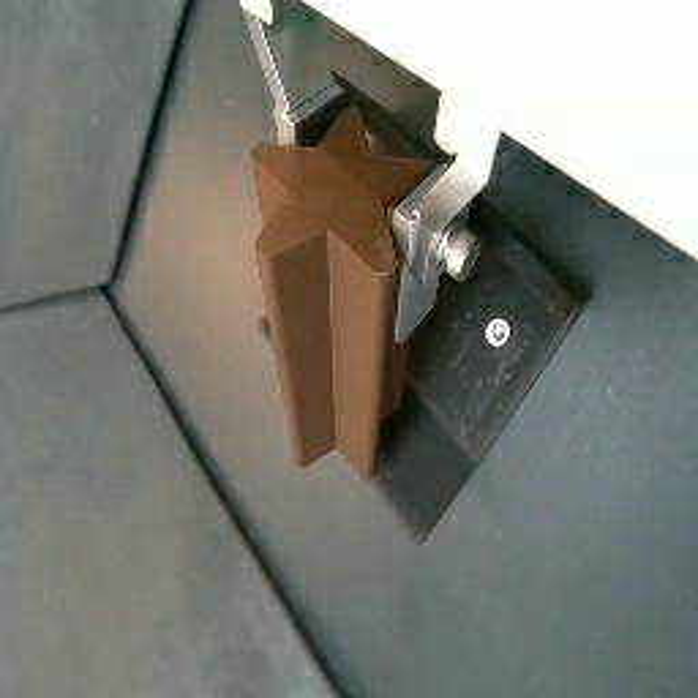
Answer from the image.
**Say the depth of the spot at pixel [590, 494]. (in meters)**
0.187 m

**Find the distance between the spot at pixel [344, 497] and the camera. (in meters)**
0.259 m

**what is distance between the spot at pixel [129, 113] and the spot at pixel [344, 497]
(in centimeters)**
26.0 cm

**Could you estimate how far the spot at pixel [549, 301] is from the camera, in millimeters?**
126 mm

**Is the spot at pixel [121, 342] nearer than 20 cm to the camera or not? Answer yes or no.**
no

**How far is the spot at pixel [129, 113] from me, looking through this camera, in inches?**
12.3 in

